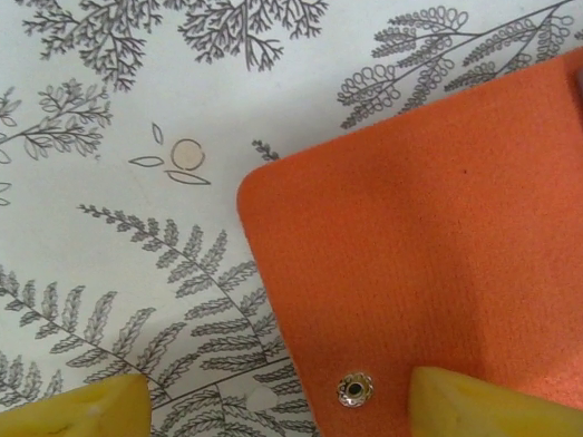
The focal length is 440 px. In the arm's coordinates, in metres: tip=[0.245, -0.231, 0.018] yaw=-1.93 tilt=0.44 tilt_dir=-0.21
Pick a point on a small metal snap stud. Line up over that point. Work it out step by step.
Small metal snap stud: at (355, 387)
Where the gripper would land: (280, 384)
Error right in the image ≈ 0.017 m
Error up in the image ≈ 0.001 m
Image right, in the arm's axes = (cos(yaw), sin(yaw)) = (cos(-1.93), sin(-1.93)) = (-0.352, -0.936)
Image up, in the arm's axes = (-sin(yaw), cos(yaw)) = (0.936, -0.352)
Move = error right · image right + error up · image up = 0.017 · (-0.352, -0.936) + 0.001 · (0.936, -0.352) = (-0.005, -0.016) m
Target = tip + move = (0.245, -0.231) + (-0.005, -0.016) = (0.240, -0.247) m
Length of the move = √((-0.005)² + (-0.016)²) = 0.017 m
Already lined up (within 0.02 m)? 0.017 < 0.02, so yes
